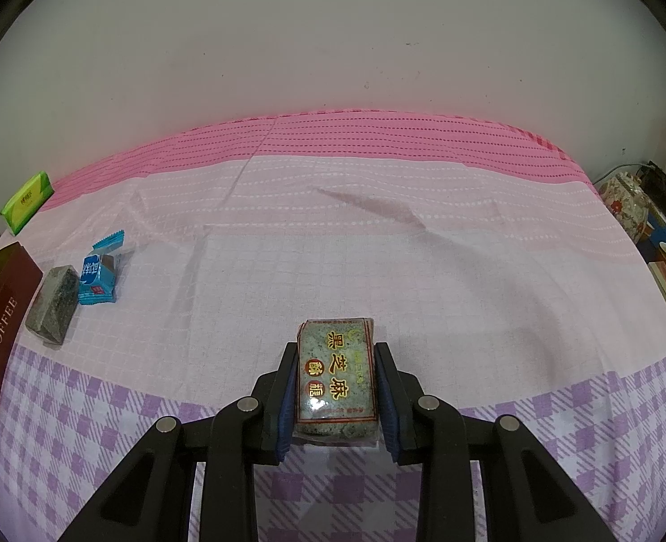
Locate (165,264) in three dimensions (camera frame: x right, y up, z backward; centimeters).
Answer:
(-11.5, 0.6, -16.6)

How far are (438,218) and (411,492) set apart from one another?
0.569 feet

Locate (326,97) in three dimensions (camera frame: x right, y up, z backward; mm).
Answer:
(-9, 250, -341)

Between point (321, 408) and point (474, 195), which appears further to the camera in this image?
point (474, 195)

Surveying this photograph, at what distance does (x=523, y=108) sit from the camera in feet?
1.035

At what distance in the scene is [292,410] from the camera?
0.084m

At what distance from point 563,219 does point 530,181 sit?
7.3 centimetres

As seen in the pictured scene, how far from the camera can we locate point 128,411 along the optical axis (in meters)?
0.099

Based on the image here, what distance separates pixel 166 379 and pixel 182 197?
17.5cm

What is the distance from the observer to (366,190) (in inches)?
8.36

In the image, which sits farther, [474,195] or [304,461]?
[474,195]

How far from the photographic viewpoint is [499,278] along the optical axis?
15.1cm

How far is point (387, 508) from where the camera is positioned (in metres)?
0.077

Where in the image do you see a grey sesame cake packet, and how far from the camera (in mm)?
(336, 378), 96 mm

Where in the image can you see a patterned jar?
[628, 201]

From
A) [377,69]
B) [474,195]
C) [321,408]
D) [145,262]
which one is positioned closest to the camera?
[321,408]

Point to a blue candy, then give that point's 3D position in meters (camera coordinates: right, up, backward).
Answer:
(98,275), at (-0.163, -0.001, -0.140)

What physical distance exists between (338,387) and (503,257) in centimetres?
14.4

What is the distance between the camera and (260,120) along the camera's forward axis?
0.346 meters

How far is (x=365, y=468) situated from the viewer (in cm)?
8.9
